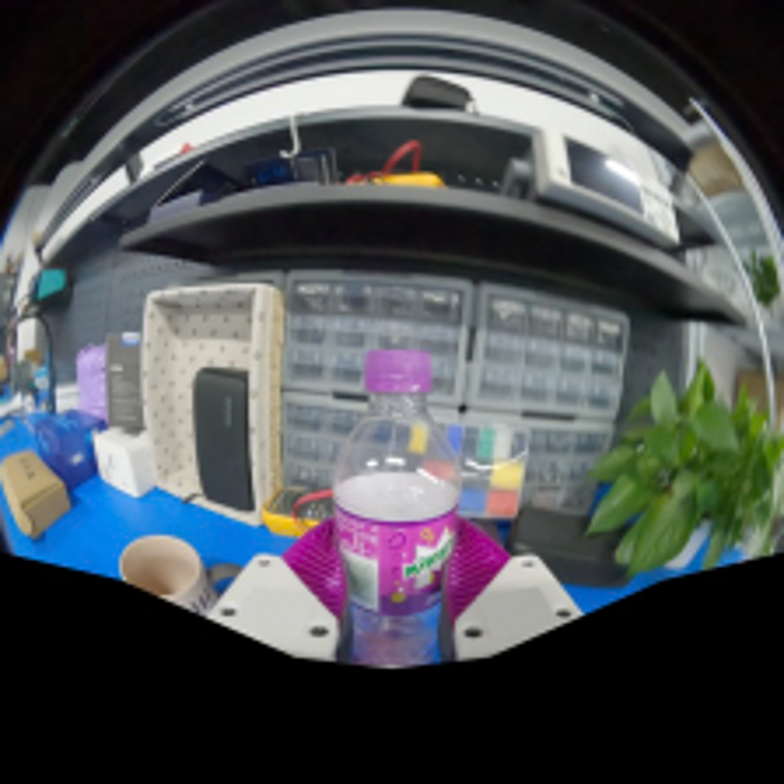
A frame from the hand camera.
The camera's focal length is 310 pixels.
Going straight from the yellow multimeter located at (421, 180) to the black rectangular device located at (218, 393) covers 15in.
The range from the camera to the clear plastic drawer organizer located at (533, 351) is 16in.
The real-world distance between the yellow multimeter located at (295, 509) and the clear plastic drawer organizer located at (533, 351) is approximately 16in.
